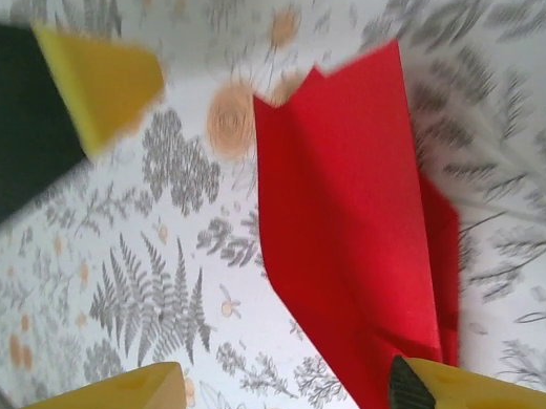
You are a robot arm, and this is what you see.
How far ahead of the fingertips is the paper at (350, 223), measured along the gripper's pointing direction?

83 millimetres

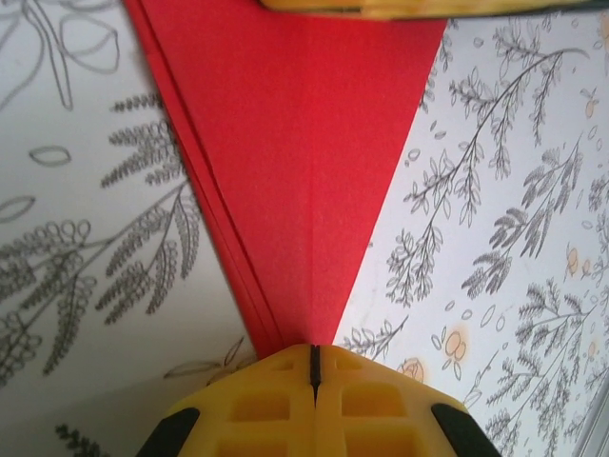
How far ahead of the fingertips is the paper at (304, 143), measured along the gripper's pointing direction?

20 millimetres

